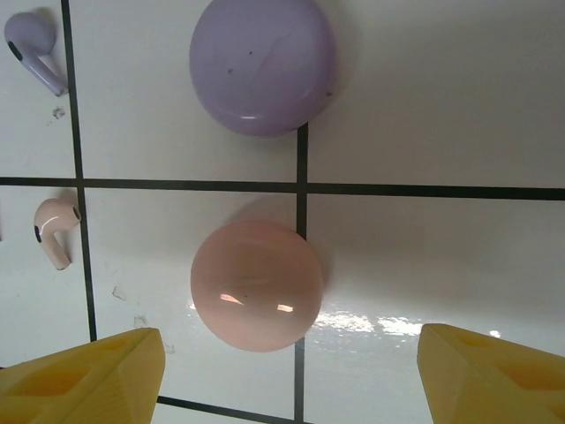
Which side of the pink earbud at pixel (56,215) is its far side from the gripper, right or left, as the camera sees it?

left

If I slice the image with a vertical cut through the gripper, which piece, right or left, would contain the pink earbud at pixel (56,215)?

left

